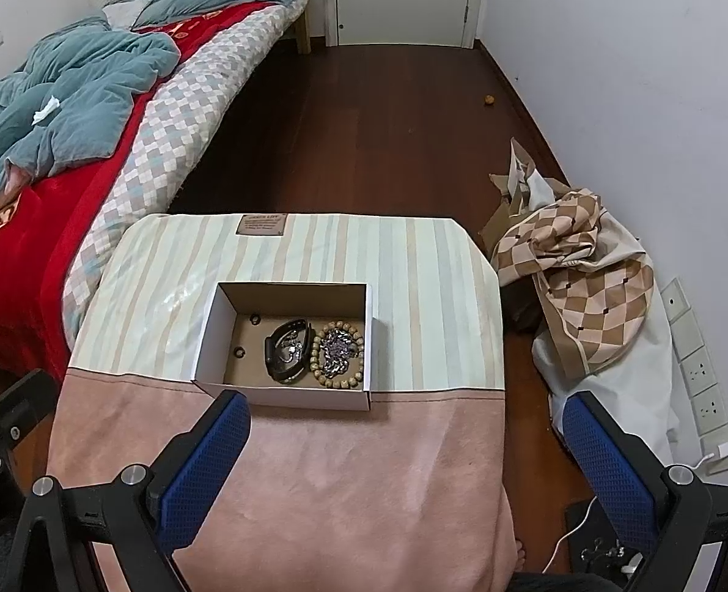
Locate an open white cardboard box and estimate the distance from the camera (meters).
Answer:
[286,396], 0.362 meters

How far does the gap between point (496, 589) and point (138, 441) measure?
0.44 metres

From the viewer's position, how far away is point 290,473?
363 mm

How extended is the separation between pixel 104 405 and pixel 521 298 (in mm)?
850

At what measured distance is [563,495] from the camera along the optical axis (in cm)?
68.4

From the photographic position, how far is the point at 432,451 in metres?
0.37

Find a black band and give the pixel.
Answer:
[284,353]

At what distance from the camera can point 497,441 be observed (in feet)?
1.22

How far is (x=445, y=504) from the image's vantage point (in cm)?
33.7

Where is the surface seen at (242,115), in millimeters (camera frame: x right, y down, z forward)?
(-591, -834, 1559)

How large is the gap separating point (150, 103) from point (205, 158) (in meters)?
0.67

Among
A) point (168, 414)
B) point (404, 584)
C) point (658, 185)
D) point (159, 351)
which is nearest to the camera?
point (404, 584)

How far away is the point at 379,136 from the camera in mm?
1419

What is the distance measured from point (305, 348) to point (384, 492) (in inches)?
7.13

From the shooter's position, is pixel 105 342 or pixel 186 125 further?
pixel 186 125

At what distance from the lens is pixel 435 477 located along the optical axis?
35.3cm

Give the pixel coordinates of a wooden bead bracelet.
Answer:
(317, 359)

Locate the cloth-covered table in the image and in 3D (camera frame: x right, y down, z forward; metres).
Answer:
(310, 481), at (-0.060, 0.193, 0.358)

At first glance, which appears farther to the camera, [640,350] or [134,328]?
[640,350]

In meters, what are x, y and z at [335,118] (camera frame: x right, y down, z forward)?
(-0.139, -0.759, 1.499)

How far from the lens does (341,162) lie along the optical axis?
133.2 cm
